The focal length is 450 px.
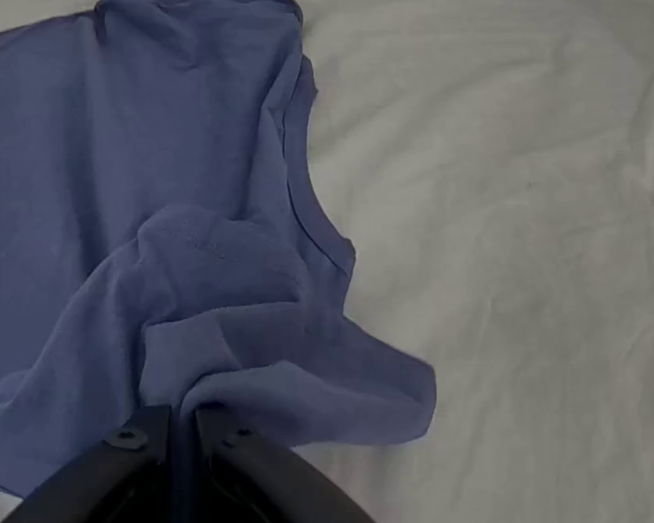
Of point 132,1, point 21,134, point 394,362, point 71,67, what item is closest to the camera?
point 394,362

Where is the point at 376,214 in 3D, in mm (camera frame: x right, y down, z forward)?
(30, -27, 265)

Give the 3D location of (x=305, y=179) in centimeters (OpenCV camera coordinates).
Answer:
(-1.2, -4.8, 25.9)

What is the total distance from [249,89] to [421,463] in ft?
0.775

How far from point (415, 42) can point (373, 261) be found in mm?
249

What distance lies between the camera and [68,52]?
0.266 metres

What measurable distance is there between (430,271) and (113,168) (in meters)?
0.186

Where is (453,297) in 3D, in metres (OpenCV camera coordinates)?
(0.069, 0.020, 0.239)

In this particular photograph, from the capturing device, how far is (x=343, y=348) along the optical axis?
0.582ft

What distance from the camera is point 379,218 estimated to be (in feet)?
0.865

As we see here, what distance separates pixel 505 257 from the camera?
0.257 m

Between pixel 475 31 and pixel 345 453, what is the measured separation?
1.344ft

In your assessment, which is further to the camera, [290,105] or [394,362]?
[290,105]

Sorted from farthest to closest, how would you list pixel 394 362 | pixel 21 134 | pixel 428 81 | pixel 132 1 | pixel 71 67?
pixel 428 81 → pixel 132 1 → pixel 71 67 → pixel 21 134 → pixel 394 362

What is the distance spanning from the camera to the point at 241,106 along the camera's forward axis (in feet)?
0.864

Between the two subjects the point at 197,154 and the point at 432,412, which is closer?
the point at 432,412

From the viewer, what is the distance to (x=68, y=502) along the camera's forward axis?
5.9cm

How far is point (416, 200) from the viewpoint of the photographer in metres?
0.274

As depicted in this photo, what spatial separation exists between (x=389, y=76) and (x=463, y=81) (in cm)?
6.5

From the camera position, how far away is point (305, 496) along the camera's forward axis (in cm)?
7.2

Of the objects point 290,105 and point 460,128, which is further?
point 460,128

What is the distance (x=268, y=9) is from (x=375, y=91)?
0.370ft

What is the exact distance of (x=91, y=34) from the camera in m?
0.276
